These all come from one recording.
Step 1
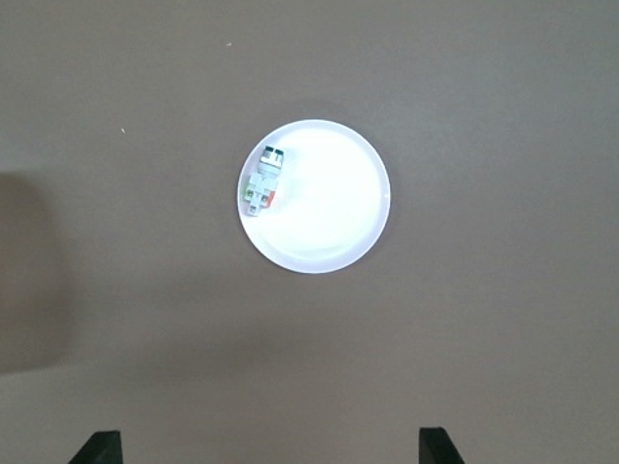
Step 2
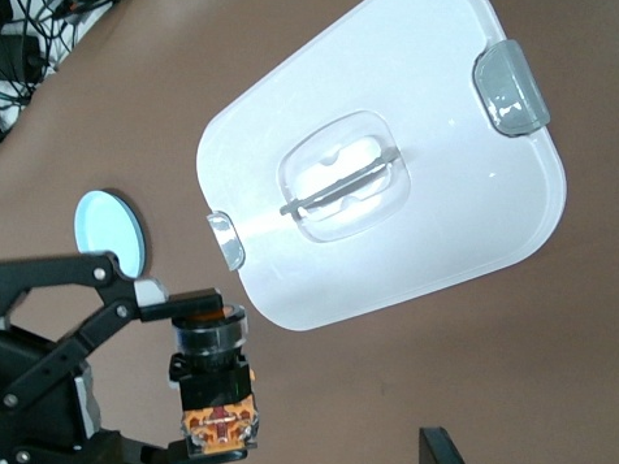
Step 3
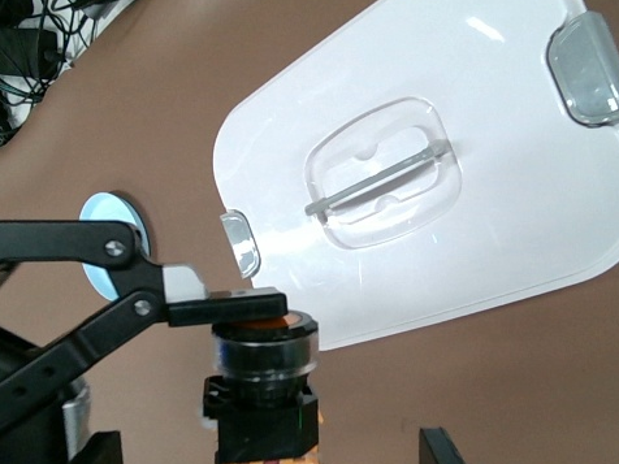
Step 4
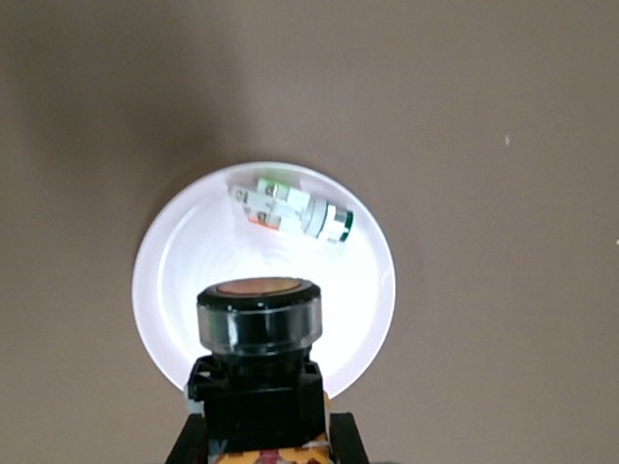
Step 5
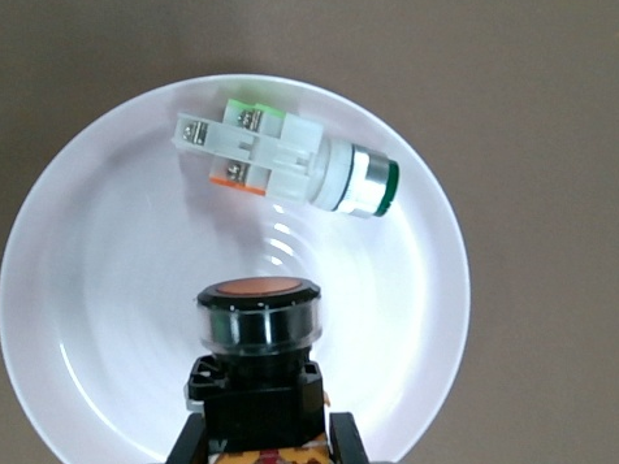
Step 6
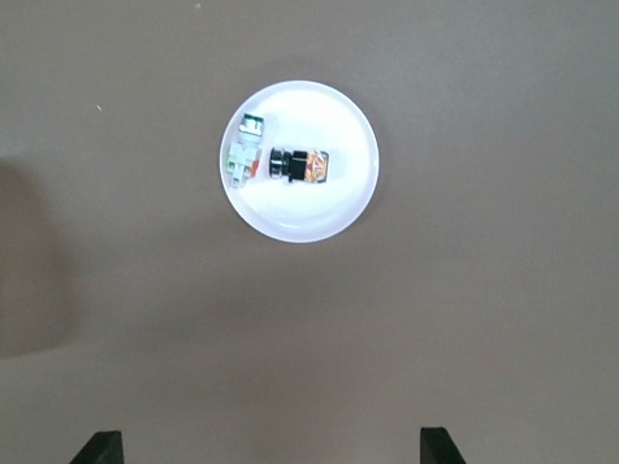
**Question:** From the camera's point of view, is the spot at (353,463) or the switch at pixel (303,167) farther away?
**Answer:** spot at (353,463)

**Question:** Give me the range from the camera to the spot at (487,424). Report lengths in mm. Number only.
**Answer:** 645

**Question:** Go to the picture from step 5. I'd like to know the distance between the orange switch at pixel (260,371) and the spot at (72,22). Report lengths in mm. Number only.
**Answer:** 149

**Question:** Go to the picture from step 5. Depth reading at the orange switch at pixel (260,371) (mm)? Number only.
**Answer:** 136

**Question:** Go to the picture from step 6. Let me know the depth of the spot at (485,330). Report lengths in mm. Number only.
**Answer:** 622

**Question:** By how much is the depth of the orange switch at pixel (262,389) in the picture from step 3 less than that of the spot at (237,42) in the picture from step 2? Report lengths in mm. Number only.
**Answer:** 487

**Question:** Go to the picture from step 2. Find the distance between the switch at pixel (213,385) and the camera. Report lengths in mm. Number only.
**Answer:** 233

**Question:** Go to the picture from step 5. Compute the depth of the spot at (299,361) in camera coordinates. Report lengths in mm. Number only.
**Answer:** 141

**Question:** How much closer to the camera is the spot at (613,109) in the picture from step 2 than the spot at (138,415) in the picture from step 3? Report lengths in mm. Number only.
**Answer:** 385

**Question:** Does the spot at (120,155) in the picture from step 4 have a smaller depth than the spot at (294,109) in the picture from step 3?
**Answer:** Yes.

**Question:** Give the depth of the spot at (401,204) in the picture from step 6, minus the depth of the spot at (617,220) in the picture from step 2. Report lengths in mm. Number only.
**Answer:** 131

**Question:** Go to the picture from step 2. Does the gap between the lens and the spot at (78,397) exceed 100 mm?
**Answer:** Yes.

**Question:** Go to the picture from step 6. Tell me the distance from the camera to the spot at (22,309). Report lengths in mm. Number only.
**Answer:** 660

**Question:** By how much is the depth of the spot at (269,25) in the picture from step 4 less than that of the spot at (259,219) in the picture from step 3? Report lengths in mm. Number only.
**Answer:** 112

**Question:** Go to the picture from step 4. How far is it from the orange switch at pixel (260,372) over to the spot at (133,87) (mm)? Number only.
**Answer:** 262

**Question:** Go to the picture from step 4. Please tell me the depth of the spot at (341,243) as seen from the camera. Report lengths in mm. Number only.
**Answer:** 365

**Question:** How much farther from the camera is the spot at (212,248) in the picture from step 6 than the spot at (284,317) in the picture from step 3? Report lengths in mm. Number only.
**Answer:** 437

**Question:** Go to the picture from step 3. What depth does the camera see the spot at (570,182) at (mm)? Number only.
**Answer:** 317

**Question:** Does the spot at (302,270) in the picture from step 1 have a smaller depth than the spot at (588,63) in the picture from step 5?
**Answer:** No.

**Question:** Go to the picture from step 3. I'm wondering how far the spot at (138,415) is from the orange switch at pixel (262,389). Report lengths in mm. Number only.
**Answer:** 764

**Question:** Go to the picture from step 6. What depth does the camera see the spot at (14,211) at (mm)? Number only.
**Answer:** 636

